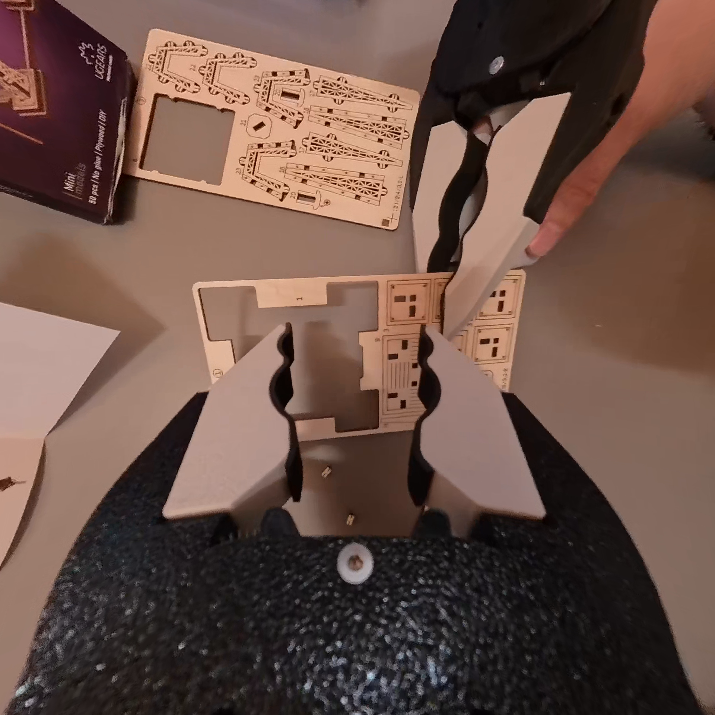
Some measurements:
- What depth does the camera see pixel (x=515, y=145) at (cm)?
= 12.0
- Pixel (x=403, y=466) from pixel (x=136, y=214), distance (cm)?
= 21.9
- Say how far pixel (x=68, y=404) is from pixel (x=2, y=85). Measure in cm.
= 14.8
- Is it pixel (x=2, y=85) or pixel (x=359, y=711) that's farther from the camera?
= pixel (x=2, y=85)
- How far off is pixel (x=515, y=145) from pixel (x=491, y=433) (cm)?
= 11.6
